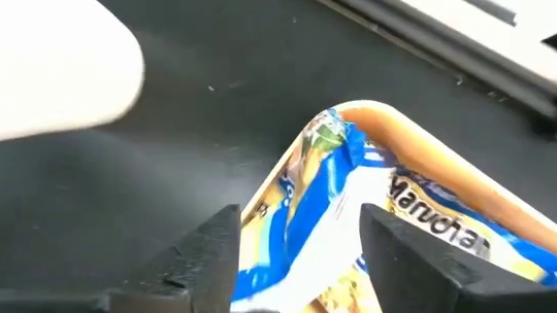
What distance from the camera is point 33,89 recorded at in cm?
17.1

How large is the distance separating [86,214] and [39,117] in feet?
0.446

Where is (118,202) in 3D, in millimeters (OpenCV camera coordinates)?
(-141, 40, 294)

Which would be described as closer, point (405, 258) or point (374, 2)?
point (405, 258)

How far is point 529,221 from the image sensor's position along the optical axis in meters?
0.162

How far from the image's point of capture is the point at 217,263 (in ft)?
0.241

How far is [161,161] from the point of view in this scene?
285 millimetres

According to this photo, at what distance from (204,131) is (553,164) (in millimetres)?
257

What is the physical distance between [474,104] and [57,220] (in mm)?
363

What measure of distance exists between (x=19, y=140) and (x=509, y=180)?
0.413 meters

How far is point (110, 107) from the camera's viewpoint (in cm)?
25.2

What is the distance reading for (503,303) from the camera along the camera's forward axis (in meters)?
0.049

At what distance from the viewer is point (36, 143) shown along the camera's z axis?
0.306 meters

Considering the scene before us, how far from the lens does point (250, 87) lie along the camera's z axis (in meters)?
0.270

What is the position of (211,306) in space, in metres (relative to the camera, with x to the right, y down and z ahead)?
(-0.014, 0.032, 0.072)

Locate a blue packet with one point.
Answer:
(321, 204)

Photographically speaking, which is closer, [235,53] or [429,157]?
[429,157]

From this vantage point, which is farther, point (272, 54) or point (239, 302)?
point (272, 54)
